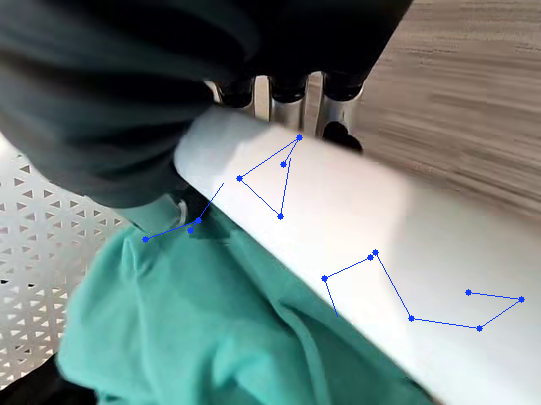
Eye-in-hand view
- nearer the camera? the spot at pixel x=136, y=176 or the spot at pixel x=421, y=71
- It looks like the spot at pixel x=136, y=176 is nearer.
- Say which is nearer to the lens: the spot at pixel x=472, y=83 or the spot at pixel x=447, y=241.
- The spot at pixel x=447, y=241 is closer.
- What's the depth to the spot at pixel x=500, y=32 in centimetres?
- I'd say 52.9 centimetres.
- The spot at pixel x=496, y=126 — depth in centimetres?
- Around 49.6 centimetres.
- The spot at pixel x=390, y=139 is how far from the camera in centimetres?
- 58.9 centimetres, roughly.
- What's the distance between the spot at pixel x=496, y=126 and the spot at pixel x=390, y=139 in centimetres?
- Roughly 18.0 centimetres.
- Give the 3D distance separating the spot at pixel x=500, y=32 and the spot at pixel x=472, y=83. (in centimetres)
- Estimated: 12.4 centimetres.
